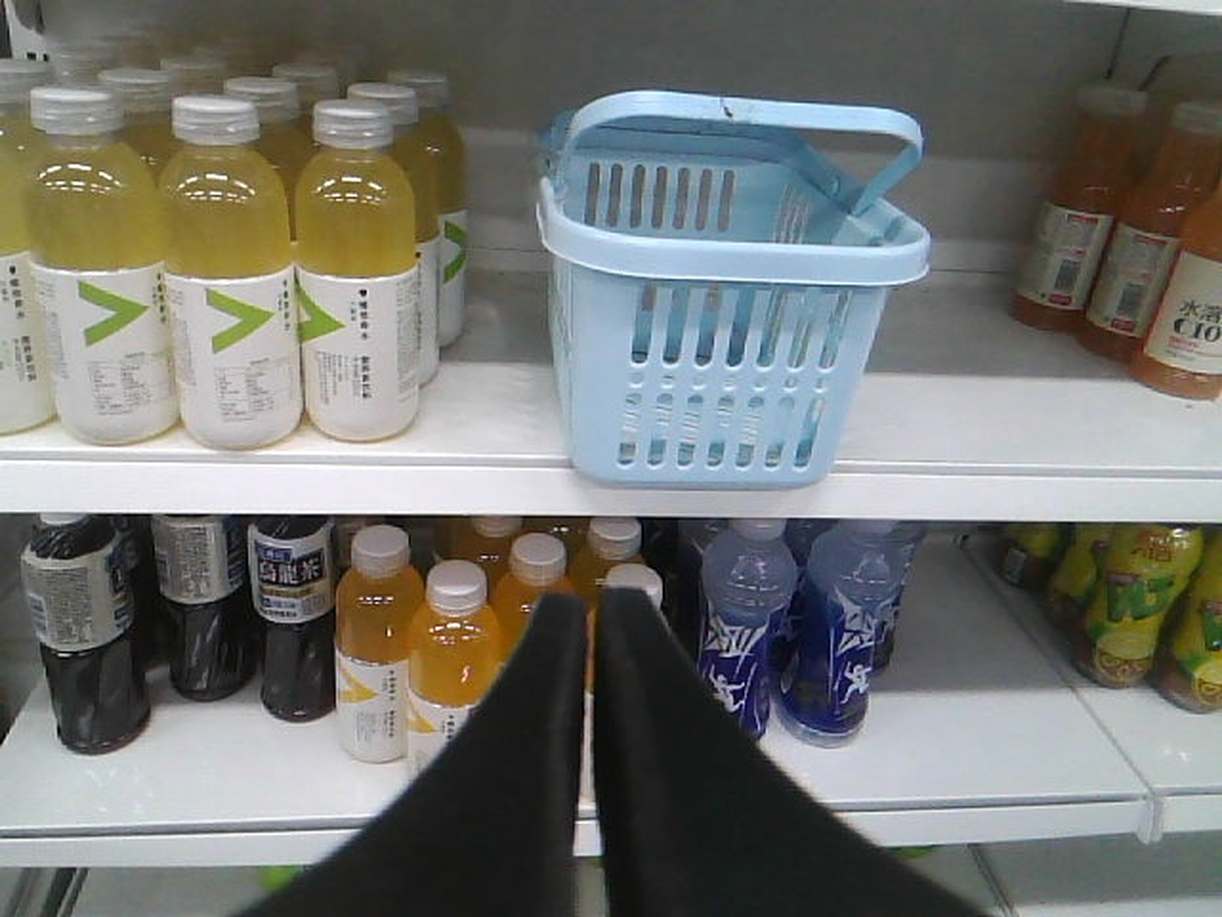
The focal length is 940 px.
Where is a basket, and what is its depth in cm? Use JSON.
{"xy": [728, 266], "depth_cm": 44.0}
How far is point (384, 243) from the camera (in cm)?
50.0
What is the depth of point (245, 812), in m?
0.670
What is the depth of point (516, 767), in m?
0.077
